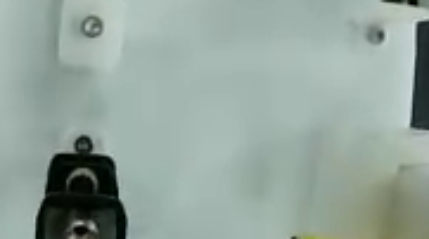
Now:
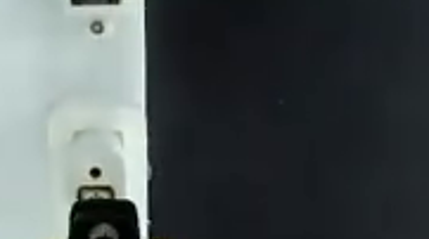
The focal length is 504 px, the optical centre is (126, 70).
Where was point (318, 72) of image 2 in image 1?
out of view
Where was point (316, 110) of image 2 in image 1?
out of view
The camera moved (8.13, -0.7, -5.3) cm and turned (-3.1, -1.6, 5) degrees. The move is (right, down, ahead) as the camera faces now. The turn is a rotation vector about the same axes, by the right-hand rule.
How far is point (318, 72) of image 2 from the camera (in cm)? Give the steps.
Match in image 1: out of view, so can't triangulate
Depth by eye ≈ 19.4 cm
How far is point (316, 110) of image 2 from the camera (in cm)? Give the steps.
Match in image 1: out of view, so can't triangulate
Depth by eye ≈ 19.5 cm
